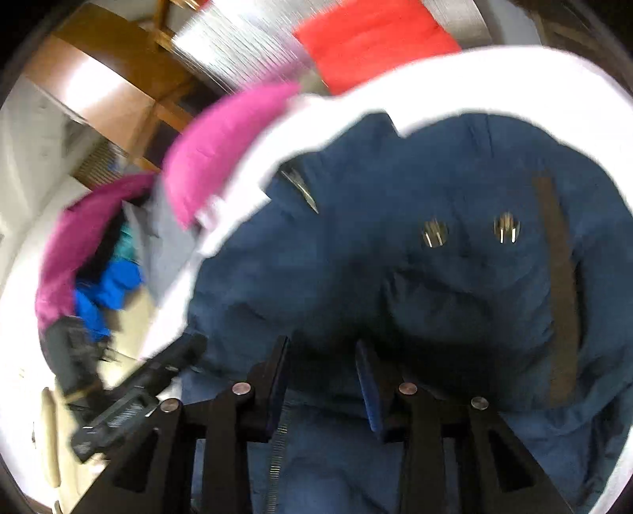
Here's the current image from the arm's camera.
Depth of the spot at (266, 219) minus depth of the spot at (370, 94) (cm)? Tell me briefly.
Close to -7.6 cm.
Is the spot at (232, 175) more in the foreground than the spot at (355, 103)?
no
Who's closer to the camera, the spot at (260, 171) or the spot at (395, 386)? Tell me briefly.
The nearer one is the spot at (395, 386).
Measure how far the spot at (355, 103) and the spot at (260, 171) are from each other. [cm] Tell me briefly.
Around 25.6 cm.
